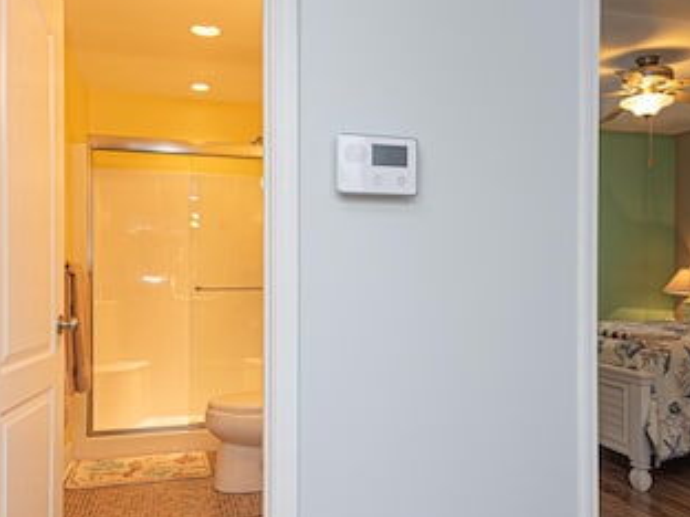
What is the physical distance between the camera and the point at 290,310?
1.57 m

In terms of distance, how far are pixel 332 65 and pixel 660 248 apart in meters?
5.80

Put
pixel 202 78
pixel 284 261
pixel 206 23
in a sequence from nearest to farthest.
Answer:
pixel 284 261
pixel 206 23
pixel 202 78

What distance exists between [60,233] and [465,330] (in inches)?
53.7

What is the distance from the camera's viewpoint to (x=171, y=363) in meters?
4.34

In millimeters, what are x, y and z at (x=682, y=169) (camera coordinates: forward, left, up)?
(6418, -3356, 884)

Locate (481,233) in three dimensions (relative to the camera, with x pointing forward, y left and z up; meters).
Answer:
(1.72, -0.36, 0.07)

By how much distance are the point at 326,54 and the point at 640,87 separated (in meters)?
3.07

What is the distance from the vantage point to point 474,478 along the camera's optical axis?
5.58ft

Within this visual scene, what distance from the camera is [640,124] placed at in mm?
6026

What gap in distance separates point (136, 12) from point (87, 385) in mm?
1964

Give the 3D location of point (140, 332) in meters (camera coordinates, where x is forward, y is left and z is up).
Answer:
(4.31, 1.33, -0.49)

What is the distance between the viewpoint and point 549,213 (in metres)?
1.78

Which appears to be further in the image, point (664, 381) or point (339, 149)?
point (664, 381)

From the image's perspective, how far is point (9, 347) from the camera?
170cm

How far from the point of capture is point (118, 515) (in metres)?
2.96

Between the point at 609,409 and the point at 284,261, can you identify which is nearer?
the point at 284,261

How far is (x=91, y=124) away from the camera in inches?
171

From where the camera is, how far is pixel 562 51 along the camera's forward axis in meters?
1.79

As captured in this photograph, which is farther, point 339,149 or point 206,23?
point 206,23

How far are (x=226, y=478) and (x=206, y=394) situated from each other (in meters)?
1.14

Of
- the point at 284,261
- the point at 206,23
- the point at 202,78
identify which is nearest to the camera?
the point at 284,261

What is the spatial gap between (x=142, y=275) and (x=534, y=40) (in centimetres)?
322
